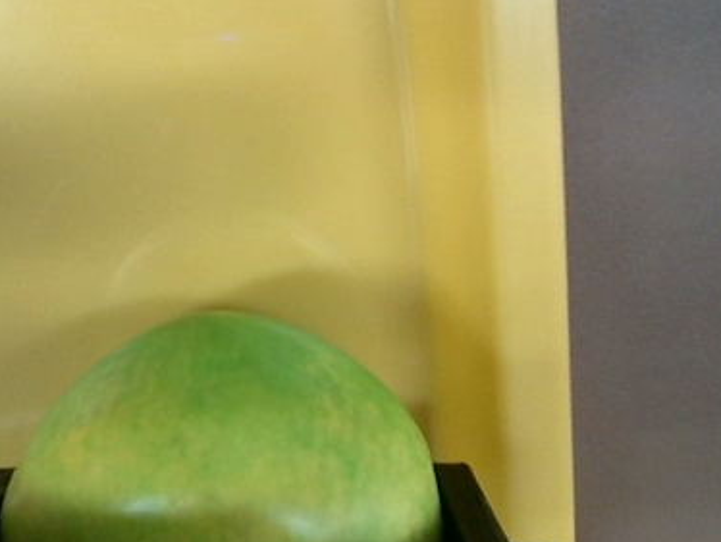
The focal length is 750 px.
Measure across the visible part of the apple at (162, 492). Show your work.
Physical span ≈ 7.2 cm
Edges: (8, 492), (436, 492)
Apparent span = 436 - 8 = 428 px
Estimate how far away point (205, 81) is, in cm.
15.0
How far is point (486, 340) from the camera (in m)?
0.143
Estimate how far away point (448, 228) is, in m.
0.149
